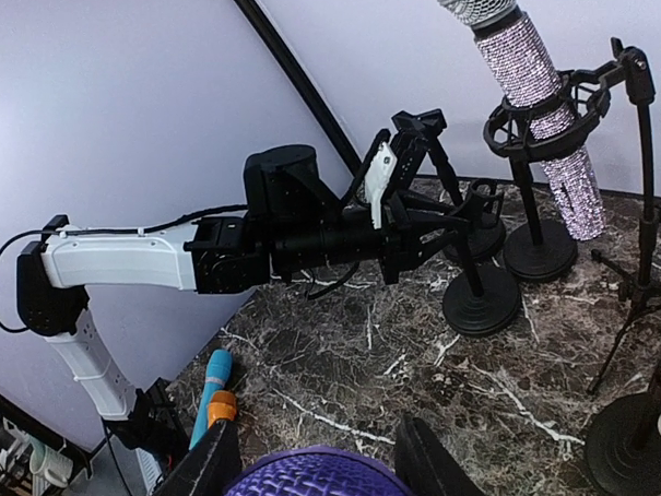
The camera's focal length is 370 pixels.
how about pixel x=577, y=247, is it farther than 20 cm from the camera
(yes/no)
Yes.
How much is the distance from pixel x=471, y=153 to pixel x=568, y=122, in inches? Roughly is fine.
They're about 19 in apart.
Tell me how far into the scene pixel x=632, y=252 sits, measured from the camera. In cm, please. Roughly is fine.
Depth: 39 cm.
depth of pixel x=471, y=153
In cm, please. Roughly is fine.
I'd estimate 68 cm.
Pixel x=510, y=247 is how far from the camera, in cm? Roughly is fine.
It's 50 cm away.
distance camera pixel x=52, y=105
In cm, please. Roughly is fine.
About 54 cm.
